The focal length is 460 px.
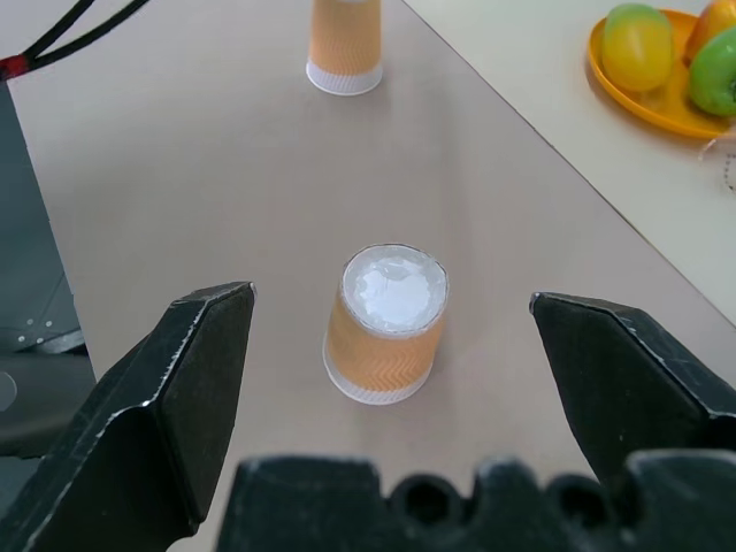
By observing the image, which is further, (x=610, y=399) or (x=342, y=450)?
(x=342, y=450)

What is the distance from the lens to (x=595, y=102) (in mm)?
435

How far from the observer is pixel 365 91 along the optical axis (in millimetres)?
418

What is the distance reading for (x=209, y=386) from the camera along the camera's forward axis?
0.236 feet

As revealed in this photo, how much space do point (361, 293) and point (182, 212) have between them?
184 millimetres

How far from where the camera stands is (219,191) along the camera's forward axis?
0.344 meters

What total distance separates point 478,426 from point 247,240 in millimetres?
196

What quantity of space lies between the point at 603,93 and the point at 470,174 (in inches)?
7.29

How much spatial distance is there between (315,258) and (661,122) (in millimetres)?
332

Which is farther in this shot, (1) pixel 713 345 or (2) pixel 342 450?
(1) pixel 713 345

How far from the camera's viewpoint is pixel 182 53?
0.423 metres

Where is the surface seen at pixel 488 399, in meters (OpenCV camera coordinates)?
(0.076, 0.076, 0.278)

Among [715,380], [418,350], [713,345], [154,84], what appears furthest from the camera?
[154,84]

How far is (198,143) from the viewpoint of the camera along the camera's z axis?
0.367 meters

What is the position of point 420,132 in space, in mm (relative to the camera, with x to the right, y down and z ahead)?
(49, -124, 397)

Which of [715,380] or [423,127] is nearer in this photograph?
[715,380]

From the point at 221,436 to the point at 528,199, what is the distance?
0.341m

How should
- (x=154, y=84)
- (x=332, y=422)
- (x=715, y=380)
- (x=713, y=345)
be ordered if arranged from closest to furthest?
(x=715, y=380), (x=332, y=422), (x=713, y=345), (x=154, y=84)

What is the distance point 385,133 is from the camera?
39.2 centimetres

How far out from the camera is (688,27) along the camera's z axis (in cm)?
47.9

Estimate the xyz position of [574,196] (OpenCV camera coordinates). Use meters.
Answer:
(0.173, -0.065, 0.373)

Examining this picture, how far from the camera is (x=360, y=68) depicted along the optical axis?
1.309 ft

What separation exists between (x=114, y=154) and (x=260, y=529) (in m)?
0.378
